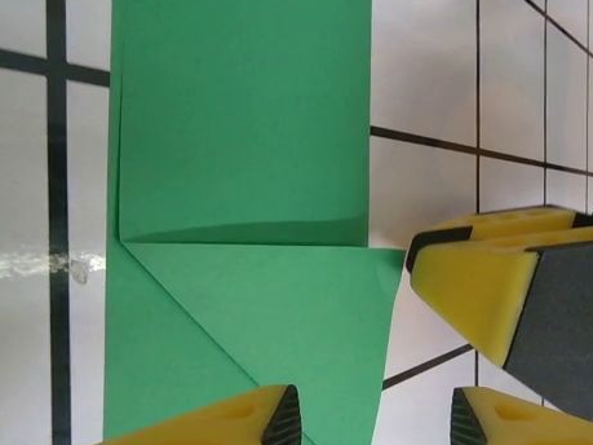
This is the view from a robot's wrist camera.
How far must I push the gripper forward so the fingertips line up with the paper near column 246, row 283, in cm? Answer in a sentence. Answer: The fingertips would come level with the paper near column 246, row 283 after a forward move of 5.7 centimetres.
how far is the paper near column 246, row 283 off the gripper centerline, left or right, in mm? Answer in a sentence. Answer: Laterally, the paper near column 246, row 283 lies away from the gripper tips by 37 millimetres to the left.
